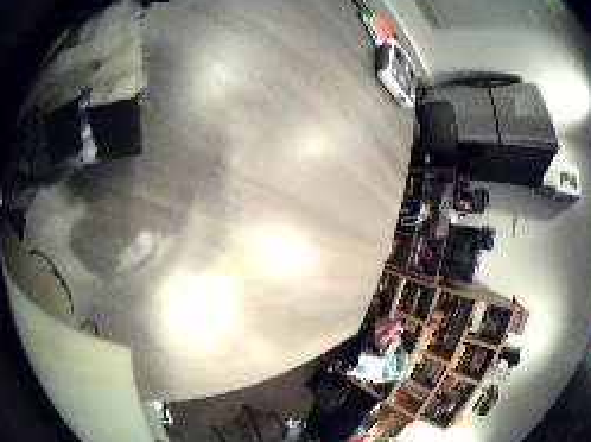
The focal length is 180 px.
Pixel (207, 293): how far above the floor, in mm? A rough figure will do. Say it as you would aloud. Zero millimetres
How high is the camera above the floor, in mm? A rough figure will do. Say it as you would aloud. Two hundred twenty-one millimetres
